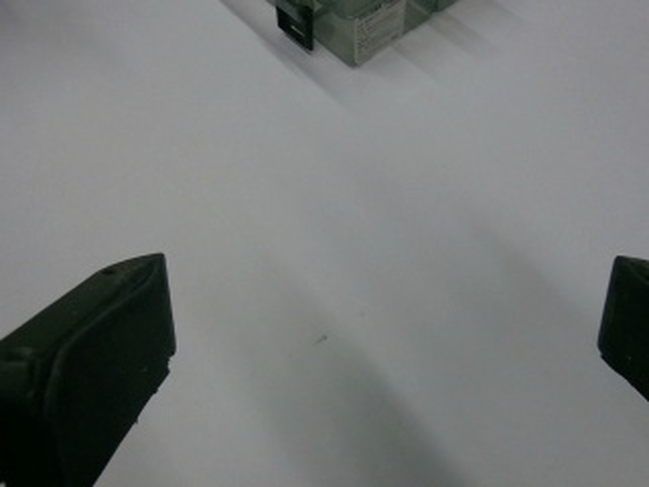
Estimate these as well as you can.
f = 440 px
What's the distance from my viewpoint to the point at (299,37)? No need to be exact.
24 centimeters
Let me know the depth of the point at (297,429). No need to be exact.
16 centimeters
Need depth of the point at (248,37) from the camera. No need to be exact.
25 centimeters
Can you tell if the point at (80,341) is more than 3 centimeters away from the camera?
Yes
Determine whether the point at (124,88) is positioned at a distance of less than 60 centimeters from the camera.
Yes
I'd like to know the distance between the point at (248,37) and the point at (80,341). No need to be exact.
23 centimeters
